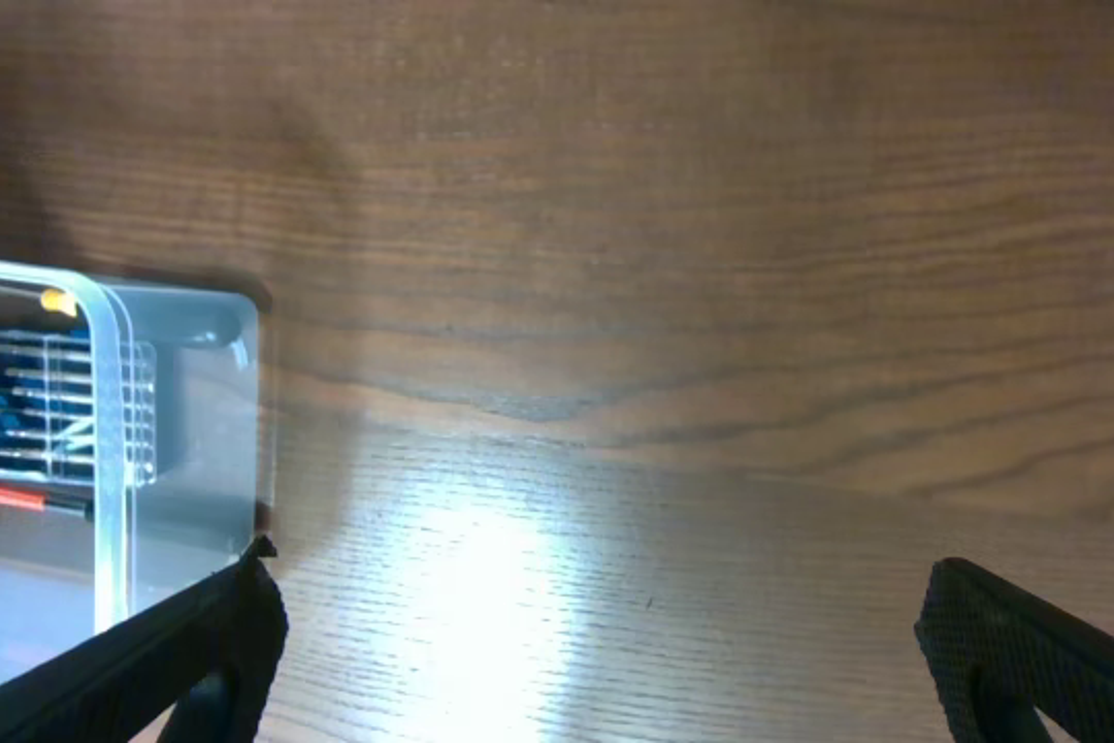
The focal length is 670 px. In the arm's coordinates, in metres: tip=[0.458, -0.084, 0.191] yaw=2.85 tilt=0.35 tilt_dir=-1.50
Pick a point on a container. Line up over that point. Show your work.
Container: at (100, 502)
Going straight down, the gripper lands at: (656, 400)
Offset right in the picture ≈ -0.187 m
Offset up in the picture ≈ -0.027 m
Picture right, in the arm's axes = (cos(yaw), sin(yaw)) = (cos(2.85), sin(2.85)) = (-0.958, 0.287)
Picture up, in the arm's axes = (-sin(yaw), cos(yaw)) = (-0.287, -0.958)
Move = offset right × picture right + offset up × picture up = -0.187 × (-0.958, 0.287) + (-0.027) × (-0.287, -0.958) = (0.187, -0.028) m
Goal = tip + move = (0.458, -0.084) + (0.187, -0.028) = (0.645, -0.112) m
Length of the move = √(0.187² + (-0.028)²) = 0.189 m
Already lined up (within 0.02 m)? 0.189 ≥ 0.02, so no
